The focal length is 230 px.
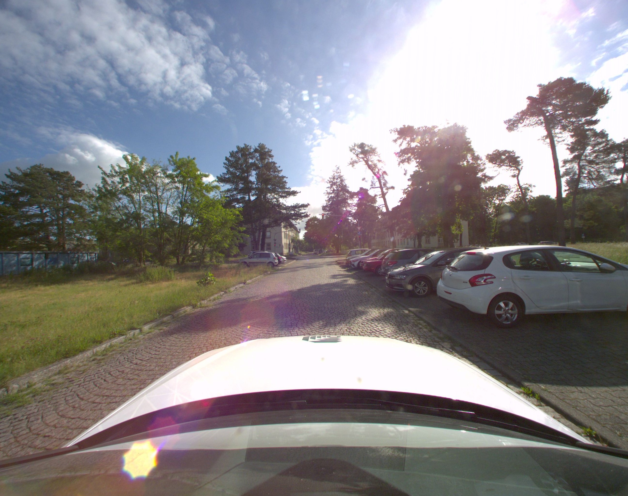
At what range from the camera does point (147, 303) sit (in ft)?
22.3

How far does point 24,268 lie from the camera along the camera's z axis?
48.7ft

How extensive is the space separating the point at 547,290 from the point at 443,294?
173 centimetres

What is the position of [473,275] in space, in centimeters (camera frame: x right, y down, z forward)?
(306, 57, 465)

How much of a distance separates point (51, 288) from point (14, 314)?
267 inches

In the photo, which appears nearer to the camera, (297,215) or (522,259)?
(522,259)

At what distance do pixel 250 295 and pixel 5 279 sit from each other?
580 inches

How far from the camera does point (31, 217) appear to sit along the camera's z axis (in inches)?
1708

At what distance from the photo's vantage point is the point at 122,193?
18.6 m

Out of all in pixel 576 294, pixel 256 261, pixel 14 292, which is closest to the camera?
pixel 576 294

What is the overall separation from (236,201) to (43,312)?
107 feet

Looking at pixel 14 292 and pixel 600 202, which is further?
pixel 600 202

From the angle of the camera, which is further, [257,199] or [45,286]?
[257,199]

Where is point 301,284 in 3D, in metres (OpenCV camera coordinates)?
(-0.74, 1.65, 10.37)

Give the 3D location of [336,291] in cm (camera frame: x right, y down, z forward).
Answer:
(68, 160, 854)

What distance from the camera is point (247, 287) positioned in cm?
1047

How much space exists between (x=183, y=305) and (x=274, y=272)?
37.6 ft

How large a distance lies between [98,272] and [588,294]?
963 inches

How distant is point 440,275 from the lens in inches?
227

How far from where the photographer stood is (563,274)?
4404mm

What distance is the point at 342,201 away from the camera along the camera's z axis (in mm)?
61229

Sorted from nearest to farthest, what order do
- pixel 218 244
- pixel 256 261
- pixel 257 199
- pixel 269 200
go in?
pixel 218 244, pixel 256 261, pixel 257 199, pixel 269 200

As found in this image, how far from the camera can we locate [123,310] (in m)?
5.50
